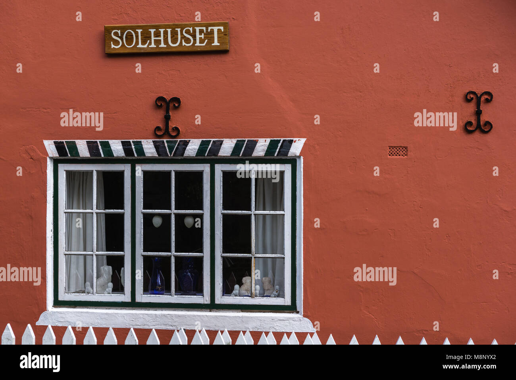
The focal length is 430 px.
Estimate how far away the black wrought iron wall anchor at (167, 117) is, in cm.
416.0
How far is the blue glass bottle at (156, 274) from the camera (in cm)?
428.1
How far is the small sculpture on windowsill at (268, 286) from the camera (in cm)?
420.7
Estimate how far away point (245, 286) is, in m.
4.215
